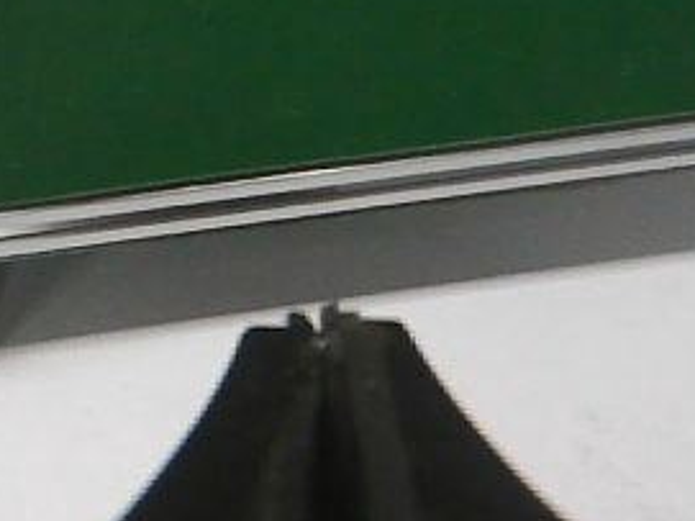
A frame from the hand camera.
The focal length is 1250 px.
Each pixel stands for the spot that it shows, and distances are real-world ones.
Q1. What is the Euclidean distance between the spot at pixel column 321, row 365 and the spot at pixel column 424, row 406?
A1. Best guess: 1.8 centimeters.

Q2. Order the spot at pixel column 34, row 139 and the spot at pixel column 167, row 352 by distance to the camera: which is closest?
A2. The spot at pixel column 34, row 139 is the nearer one.

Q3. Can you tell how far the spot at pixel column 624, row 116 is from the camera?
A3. Roughly 32.9 centimeters from the viewpoint.

